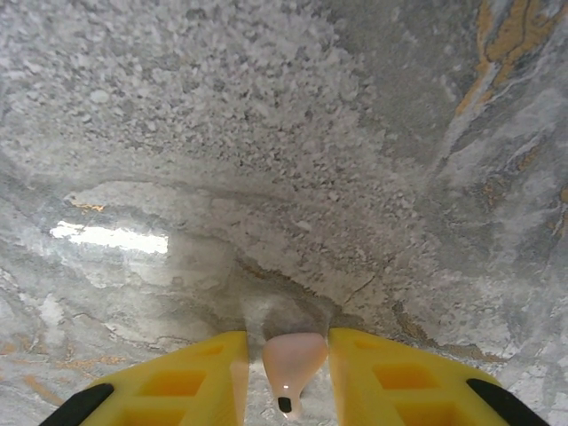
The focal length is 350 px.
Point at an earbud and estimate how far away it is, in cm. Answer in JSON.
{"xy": [293, 357], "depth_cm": 8.6}
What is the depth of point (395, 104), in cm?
6.7
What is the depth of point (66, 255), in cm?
8.0
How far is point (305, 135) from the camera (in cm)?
6.9
